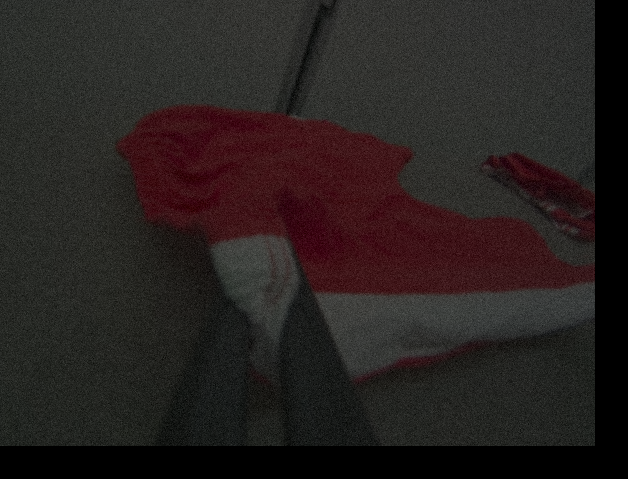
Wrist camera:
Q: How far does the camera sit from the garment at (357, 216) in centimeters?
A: The garment at (357, 216) sits about 23.8 cm away.
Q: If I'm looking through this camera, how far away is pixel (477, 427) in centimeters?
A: I'd estimate 16.0 cm.
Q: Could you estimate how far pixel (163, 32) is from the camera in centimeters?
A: The depth is 51.3 cm.
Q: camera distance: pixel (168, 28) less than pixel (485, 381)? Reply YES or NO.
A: NO
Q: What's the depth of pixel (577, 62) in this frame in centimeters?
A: The depth is 78.5 cm.
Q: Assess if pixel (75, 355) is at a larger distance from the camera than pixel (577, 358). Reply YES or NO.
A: NO
